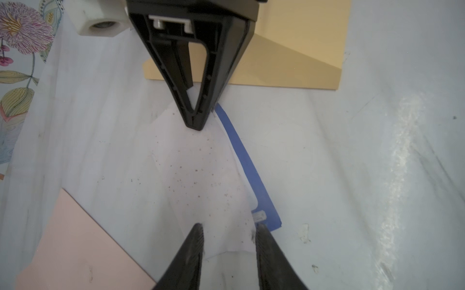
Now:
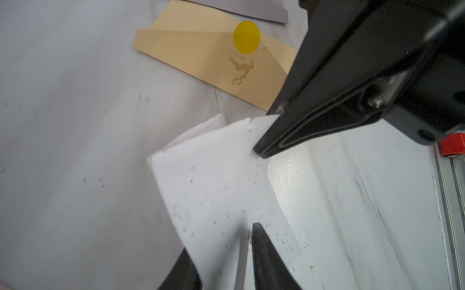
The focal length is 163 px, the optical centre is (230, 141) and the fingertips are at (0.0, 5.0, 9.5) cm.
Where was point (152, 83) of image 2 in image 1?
[158, 101]
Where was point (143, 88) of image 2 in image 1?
[153, 107]
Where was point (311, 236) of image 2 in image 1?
[314, 228]
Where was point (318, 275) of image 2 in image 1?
[323, 275]
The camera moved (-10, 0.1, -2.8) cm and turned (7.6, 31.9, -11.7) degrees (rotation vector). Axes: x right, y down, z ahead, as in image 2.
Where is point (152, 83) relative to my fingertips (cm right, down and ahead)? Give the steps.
Match in image 1: (158, 101)
Lens distortion: small
Without the rotation = (158, 101) rotated by (-7.6, -31.9, 11.7) degrees = (17, 74)
Parallax in x = 17 - 152 = -135 px
Pixels from centre = 17 - 230 = -213 px
Depth = (focal length * move right - pixels from centre * move ahead) / parallax = (163 * (-10) - (-213) * (-2.8)) / (-135) = (-1630 - 596.4) / (-135) = -2226.4 / (-135) = 16.5 cm
Right of the camera: about -7.9 cm
Down from the camera: about -5.4 cm
Offset = (right, down, depth) - fingertips = (-7.9, -5.4, 16.5) - (0.0, 5.0, 9.5) = (-7.9, -10.4, 7.0) cm
Between the fingers? no
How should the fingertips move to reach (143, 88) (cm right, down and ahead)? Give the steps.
Match in image 1: (153, 107)
Lens distortion: small
Without the rotation = (153, 107) rotated by (-7.6, -31.9, 11.7) degrees = (1, 80)
Parallax in x = 1 - 143 = -142 px
Pixels from centre = 1 - 230 = -229 px
Depth = (focal length * move right - pixels from centre * move ahead) / parallax = (163 * (-10) - (-229) * (-2.8)) / (-142) = (-1630 - 641.2) / (-142) = -2271.2 / (-142) = 16.0 cm
Right of the camera: about -8.6 cm
Down from the camera: about -4.9 cm
Offset = (right, down, depth) - fingertips = (-8.6, -4.9, 16.0) - (0.0, 5.0, 9.5) = (-8.6, -9.9, 6.5) cm
Between the fingers? no
